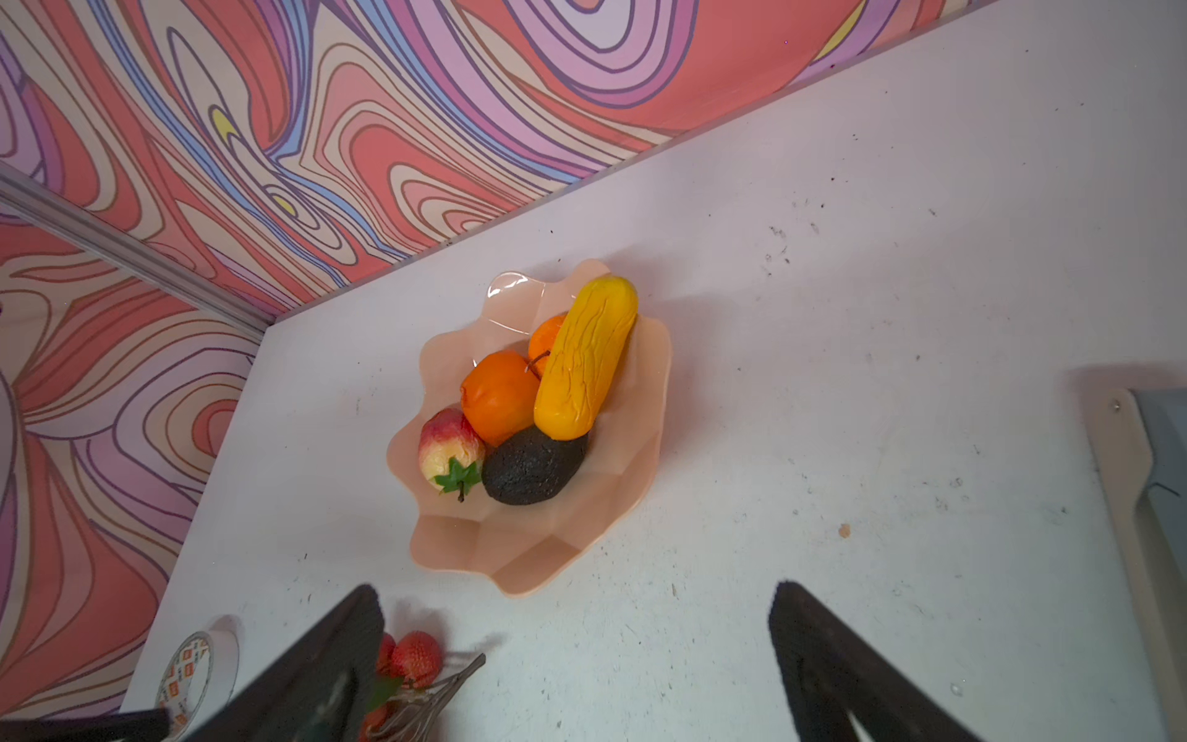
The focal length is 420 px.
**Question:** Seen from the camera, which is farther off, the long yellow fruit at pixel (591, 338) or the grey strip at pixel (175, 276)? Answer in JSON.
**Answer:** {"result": "grey strip"}

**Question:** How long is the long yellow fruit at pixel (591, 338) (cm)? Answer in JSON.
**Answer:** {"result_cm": 11.7}

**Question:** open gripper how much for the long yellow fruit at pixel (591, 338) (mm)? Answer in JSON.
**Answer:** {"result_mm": 48}

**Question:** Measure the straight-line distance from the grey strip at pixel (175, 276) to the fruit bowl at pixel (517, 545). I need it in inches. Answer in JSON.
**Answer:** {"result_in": 29.5}

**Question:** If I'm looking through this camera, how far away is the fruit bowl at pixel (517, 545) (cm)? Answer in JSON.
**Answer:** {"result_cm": 30.7}

